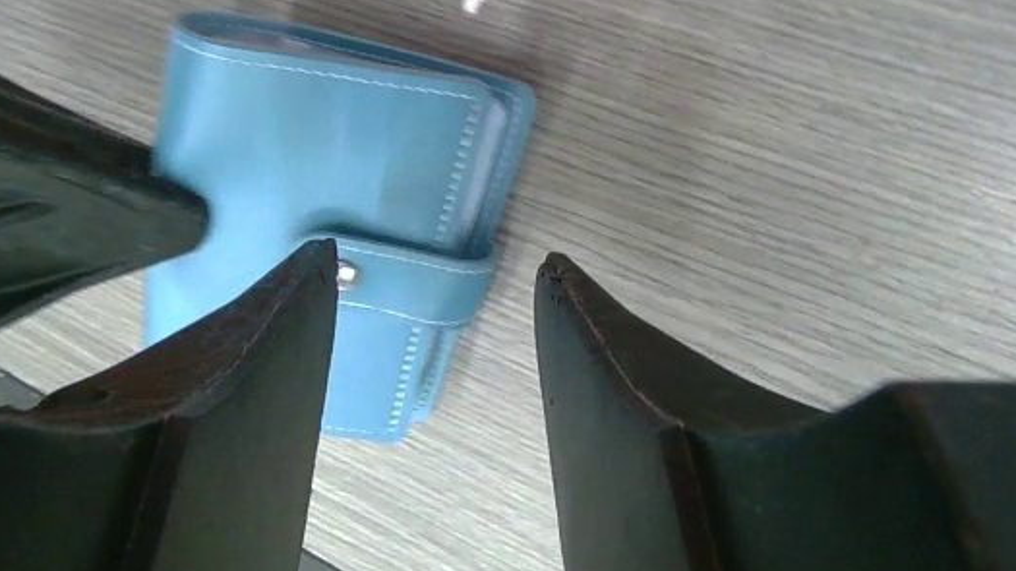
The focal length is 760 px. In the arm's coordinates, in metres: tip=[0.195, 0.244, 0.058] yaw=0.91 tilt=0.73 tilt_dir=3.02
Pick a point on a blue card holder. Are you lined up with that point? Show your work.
Blue card holder: at (308, 132)
Where the gripper would land, going straight down: (487, 222)
Error right in the picture: about -0.033 m
Error up in the picture: about 0.023 m
Picture right, in the arm's axes = (cos(yaw), sin(yaw)) = (cos(0.91), sin(0.91)) = (0.614, 0.790)
Picture up, in the arm's axes = (-sin(yaw), cos(yaw)) = (-0.790, 0.614)
Move = error right * picture right + error up * picture up = -0.033 * (0.614, 0.790) + 0.023 * (-0.790, 0.614) = (-0.038, -0.012) m
New position = tip + move = (0.195, 0.244) + (-0.038, -0.012) = (0.157, 0.232) m
Length of the move = sqrt((-0.038)^2 + (-0.012)^2) = 0.040 m
Lined up (within 0.02 m)? 0.040 >= 0.02, so no
